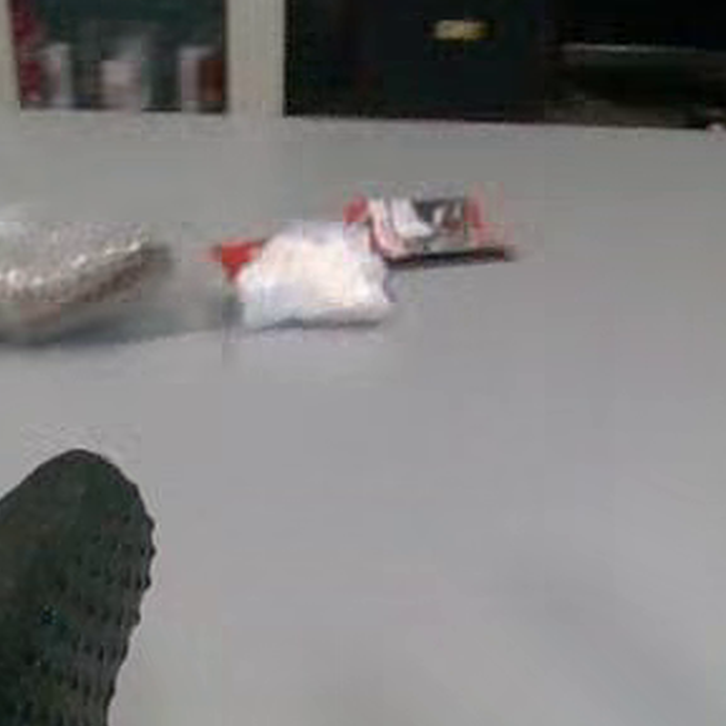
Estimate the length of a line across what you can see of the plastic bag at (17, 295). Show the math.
Actual size ≈ 5.1 cm
Edges: (10, 341), (31, 217)
Apparent size = √((31 − 10)² + (341 − 217)²) = 126 px
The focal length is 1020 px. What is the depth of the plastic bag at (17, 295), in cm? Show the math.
Depth = focal length × actual size / apparent size = 1020 × 5.1 / 126 = 41.3 cm
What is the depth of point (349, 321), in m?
0.44
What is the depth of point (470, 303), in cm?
47.6
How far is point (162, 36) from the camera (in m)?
1.18
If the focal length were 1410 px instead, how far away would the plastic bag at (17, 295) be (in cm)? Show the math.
Depth = focal length × actual size / apparent size = 1410 × 5.1 / 126 = 57.1 cm
